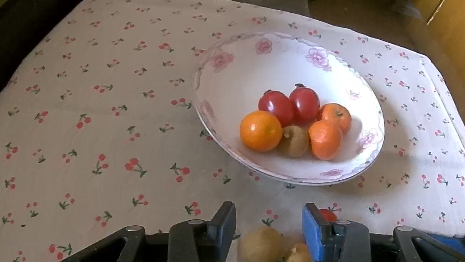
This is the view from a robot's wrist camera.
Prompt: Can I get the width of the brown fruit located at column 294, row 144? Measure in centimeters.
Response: To fit around the brown fruit located at column 294, row 144, the fingers should spread 2.4 centimeters.

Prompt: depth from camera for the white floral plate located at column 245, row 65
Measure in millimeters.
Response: From where the picture was taken, the white floral plate located at column 245, row 65 is about 294 millimeters away.

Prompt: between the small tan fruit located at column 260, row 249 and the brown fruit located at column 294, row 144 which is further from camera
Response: When the small tan fruit located at column 260, row 249 and the brown fruit located at column 294, row 144 are compared by camera distance, the farther is the brown fruit.

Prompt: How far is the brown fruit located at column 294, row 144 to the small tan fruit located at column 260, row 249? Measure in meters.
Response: The straight-line distance between the brown fruit located at column 294, row 144 and the small tan fruit located at column 260, row 249 is 0.090 meters.

